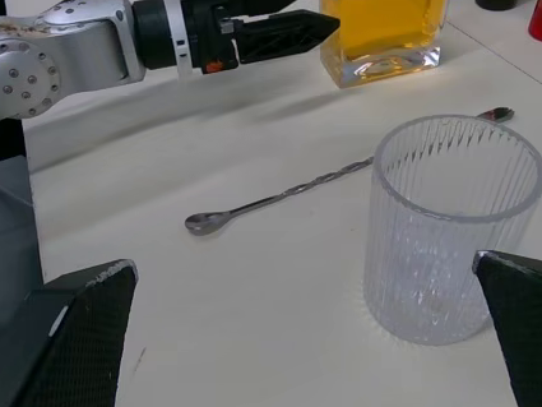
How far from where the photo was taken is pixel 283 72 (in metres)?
0.447

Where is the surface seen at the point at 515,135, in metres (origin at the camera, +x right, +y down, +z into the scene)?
(0.108, -0.030, 0.225)

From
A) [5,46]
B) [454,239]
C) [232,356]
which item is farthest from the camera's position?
[5,46]

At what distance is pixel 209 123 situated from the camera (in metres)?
0.402

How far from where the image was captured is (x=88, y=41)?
1.115 ft

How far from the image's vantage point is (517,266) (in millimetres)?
91

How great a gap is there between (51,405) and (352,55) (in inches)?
15.09

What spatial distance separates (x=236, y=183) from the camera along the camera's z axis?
0.352m

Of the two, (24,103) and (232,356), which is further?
(24,103)

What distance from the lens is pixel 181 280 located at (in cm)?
29.4

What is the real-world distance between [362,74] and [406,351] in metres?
0.245

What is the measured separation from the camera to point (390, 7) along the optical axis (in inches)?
15.32

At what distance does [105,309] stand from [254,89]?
14.40 inches

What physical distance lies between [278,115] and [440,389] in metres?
0.241

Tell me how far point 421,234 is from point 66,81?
0.269m

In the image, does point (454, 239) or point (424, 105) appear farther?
point (424, 105)

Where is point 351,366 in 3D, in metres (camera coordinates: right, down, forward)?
(0.041, 0.083, 0.251)

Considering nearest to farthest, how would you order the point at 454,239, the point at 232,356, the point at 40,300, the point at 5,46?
the point at 40,300 → the point at 454,239 → the point at 232,356 → the point at 5,46

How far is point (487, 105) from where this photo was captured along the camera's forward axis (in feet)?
1.299

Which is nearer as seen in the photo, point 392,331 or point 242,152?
point 392,331

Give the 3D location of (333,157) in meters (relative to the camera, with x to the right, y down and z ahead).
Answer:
(0.045, -0.032, 0.364)

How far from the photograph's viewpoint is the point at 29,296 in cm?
7.3

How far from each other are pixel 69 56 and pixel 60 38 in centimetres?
1.3
